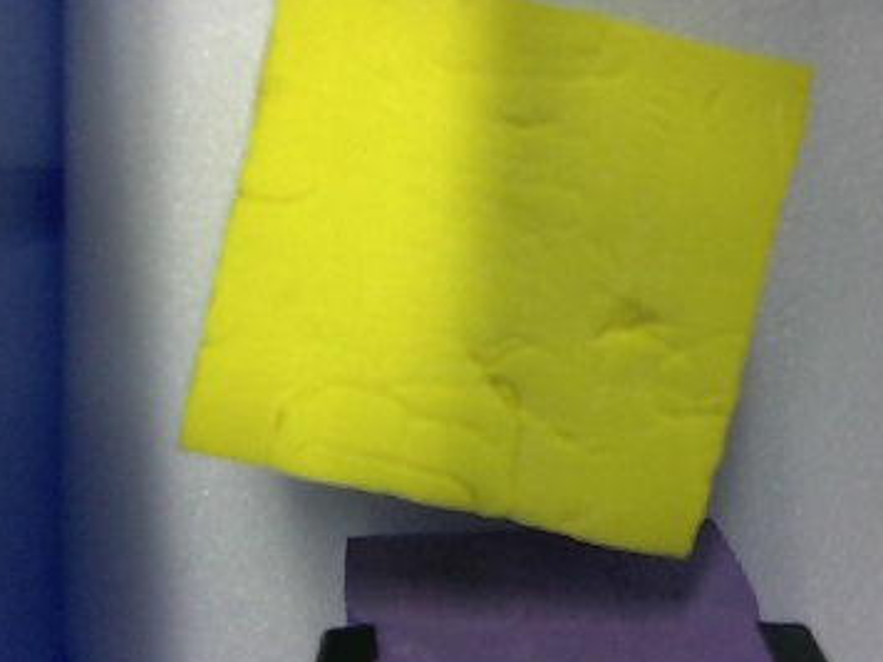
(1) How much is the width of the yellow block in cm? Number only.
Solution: 6.0
